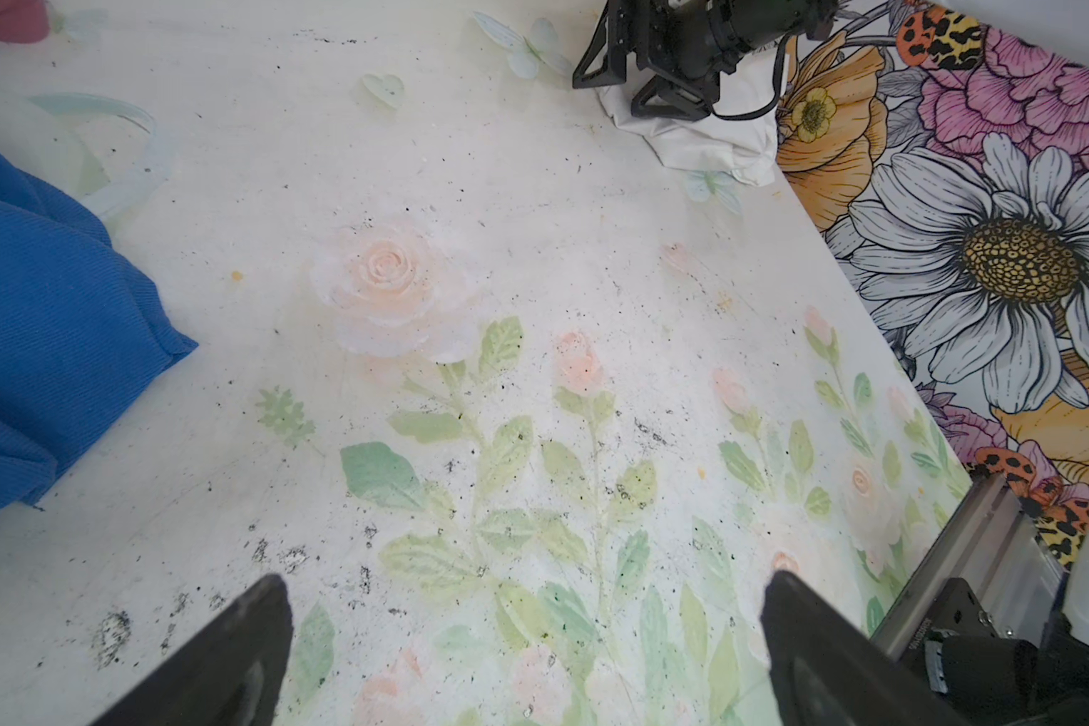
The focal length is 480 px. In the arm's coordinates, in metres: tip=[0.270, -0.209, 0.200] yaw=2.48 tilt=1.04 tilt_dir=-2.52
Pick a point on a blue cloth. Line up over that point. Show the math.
Blue cloth: pixel (16, 329)
Where the gripper would land: (367, 617)
Gap right in the picture ≈ -0.164 m
Gap up in the picture ≈ 0.100 m
Picture right, in the arm's axes = (cos(yaw), sin(yaw)) = (cos(2.48), sin(2.48)) = (-0.789, 0.614)
Picture up, in the arm's axes = (-sin(yaw), cos(yaw)) = (-0.614, -0.789)
Move = gap right * picture right + gap up * picture up = -0.164 * (-0.789, 0.614) + 0.100 * (-0.614, -0.789) = (0.068, -0.180) m
New position = tip + move = (0.270, -0.209) + (0.068, -0.180) = (0.338, -0.389) m
Distance to move = sqrt(0.068^2 + (-0.180)^2) = 0.192 m
Lined up before the move (within 0.02 m)? 0.192 >= 0.02, so no
